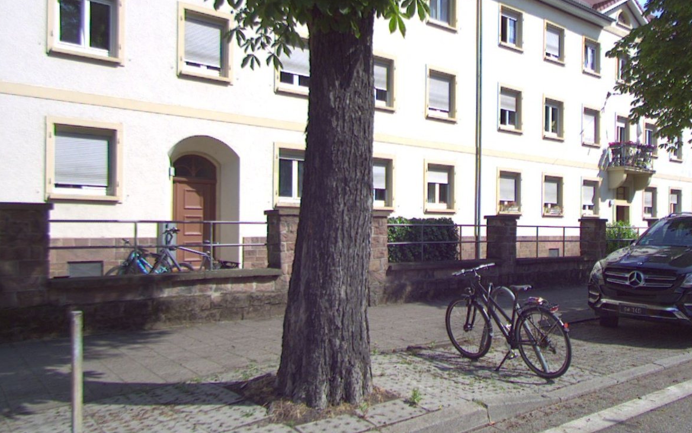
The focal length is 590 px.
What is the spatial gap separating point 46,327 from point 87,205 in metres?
6.53

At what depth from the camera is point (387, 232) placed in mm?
11211

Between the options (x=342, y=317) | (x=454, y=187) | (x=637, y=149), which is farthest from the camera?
(x=637, y=149)

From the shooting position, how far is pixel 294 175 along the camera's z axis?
16511mm

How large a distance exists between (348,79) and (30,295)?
5.07 meters

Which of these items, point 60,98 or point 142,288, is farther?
point 60,98

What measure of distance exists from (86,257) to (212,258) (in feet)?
18.8

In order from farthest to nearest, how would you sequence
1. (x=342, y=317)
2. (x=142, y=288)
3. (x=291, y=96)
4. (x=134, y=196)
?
(x=291, y=96) > (x=134, y=196) > (x=342, y=317) > (x=142, y=288)

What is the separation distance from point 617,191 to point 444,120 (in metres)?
11.1

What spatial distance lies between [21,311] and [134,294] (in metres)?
1.27

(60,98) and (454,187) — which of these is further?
(454,187)

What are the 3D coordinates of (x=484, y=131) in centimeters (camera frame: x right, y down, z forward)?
(498, -293, 2071)

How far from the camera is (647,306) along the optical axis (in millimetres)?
7537

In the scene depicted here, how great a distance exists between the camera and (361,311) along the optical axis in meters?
9.45

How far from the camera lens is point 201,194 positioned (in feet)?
51.1

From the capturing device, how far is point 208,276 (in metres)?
8.57

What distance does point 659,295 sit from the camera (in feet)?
24.3

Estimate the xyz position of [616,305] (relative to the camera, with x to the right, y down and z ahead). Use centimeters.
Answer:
(376, 119, 786)

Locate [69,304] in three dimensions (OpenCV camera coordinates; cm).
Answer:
(-338, 104, 757)

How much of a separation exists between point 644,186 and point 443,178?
12.5 meters

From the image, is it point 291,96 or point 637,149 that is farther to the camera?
point 637,149

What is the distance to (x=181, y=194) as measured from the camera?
15.3 m

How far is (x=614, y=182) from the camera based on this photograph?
82.9 feet
